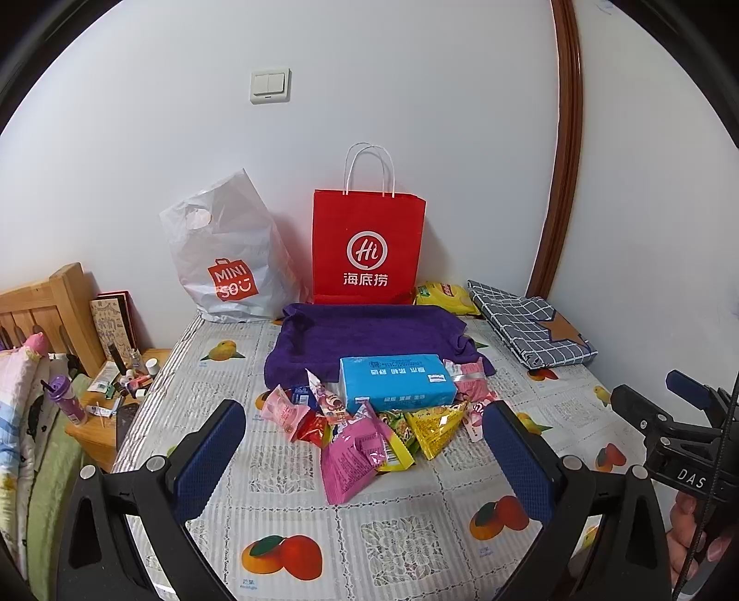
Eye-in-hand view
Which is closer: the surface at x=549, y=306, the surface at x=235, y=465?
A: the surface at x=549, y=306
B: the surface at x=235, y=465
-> B
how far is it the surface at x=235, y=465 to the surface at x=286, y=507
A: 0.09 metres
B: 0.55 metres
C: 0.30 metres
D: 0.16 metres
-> A
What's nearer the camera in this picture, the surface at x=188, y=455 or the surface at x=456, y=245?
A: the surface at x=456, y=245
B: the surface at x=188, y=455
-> B
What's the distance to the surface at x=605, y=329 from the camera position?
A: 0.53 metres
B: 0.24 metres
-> A
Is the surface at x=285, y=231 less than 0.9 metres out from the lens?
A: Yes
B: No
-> A
